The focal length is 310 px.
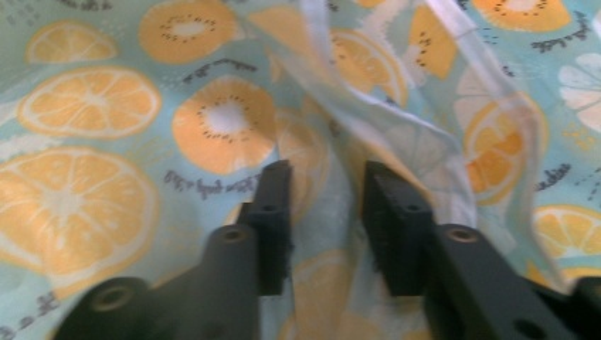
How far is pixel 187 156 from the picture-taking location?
12.3 centimetres

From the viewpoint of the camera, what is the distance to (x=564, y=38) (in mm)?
152

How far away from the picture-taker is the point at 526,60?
0.469 ft

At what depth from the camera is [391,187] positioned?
0.083 metres

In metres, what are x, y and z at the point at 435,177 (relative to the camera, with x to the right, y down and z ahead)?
(0.046, 0.003, 0.104)

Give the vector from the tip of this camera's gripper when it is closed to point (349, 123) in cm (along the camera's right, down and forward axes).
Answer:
(0.9, -2.3, -0.3)

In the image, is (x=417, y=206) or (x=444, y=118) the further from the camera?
(x=444, y=118)

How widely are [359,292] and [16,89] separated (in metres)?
0.162

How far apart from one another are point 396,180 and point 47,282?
0.096m

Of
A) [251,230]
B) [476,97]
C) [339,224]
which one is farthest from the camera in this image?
[476,97]

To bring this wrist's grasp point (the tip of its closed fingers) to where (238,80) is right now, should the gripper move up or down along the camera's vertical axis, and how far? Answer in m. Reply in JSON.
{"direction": "up", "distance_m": 0.046}

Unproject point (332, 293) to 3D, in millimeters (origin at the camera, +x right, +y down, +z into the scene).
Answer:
(9, 35, 86)

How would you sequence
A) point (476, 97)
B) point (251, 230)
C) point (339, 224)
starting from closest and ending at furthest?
point (251, 230)
point (339, 224)
point (476, 97)

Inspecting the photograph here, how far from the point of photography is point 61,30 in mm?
146

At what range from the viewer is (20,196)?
108 mm

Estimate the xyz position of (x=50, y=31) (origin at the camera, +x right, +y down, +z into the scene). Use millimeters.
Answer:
(-118, -65, 145)

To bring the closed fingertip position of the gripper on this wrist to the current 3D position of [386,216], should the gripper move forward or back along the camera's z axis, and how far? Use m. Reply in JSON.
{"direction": "back", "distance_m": 0.033}

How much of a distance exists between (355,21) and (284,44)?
39 millimetres

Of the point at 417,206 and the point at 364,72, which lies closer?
the point at 417,206

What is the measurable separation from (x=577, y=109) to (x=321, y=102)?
113mm

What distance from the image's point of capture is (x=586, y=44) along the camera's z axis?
15.0cm

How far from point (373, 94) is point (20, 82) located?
153 mm

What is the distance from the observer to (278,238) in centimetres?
7.6

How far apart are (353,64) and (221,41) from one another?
0.210ft

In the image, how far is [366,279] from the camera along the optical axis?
0.088m

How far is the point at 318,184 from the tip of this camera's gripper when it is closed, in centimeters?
1.5

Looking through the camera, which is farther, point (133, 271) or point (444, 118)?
point (444, 118)
